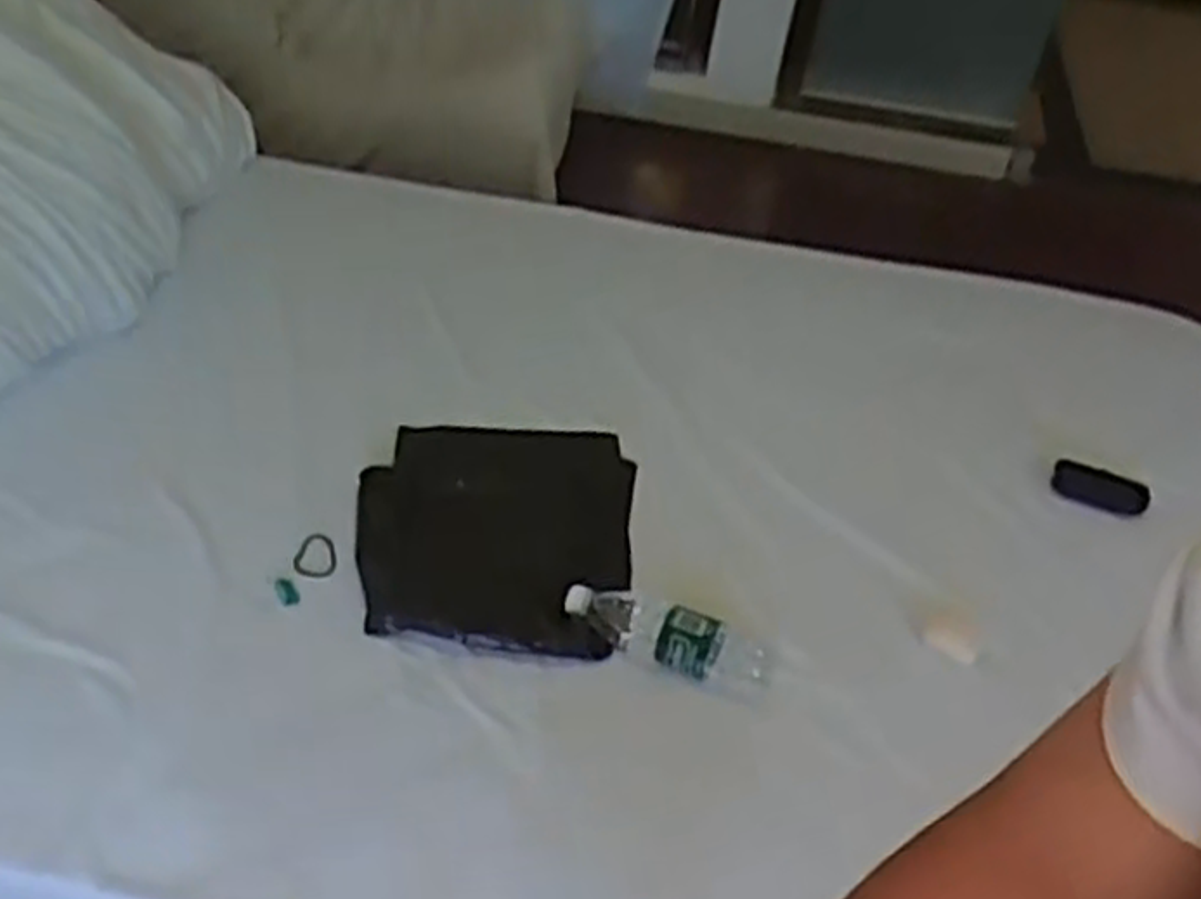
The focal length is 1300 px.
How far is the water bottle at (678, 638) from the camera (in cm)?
131.1
